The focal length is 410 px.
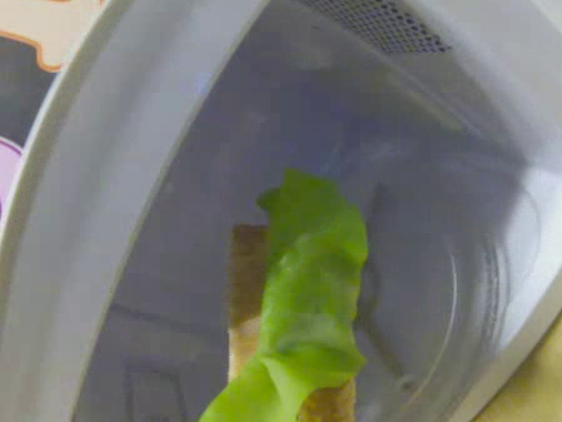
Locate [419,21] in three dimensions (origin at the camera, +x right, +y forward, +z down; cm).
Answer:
(4.6, 11.8, -7.6)

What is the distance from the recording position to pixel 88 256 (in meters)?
0.085

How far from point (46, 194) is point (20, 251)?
1.7 cm

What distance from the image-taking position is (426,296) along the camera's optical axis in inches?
8.71

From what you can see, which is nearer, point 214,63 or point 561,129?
point 214,63

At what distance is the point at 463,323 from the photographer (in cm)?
19.5

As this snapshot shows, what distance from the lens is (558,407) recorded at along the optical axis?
6.19 inches

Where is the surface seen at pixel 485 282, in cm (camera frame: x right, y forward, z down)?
(11.3, 19.7, 4.1)

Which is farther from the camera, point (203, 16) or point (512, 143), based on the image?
point (512, 143)

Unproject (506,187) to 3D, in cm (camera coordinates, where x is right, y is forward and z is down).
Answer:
(13.3, 21.1, -2.1)

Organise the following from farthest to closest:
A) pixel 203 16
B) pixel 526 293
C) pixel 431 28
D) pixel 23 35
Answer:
1. pixel 23 35
2. pixel 526 293
3. pixel 431 28
4. pixel 203 16

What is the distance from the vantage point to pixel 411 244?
9.81 inches

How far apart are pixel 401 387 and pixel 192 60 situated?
211 mm

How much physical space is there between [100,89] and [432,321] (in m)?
0.210

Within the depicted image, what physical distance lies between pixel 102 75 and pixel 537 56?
0.143m

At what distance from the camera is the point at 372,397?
0.690 ft

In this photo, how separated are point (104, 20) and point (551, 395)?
0.876 ft

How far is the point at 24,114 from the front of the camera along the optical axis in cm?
36.8

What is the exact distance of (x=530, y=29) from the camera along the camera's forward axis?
4.42 inches

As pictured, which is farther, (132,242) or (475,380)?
(475,380)

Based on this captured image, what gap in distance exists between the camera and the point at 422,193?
0.853ft

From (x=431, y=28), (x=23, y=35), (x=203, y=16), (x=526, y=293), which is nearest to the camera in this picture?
(x=203, y=16)

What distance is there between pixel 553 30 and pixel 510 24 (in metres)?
0.026
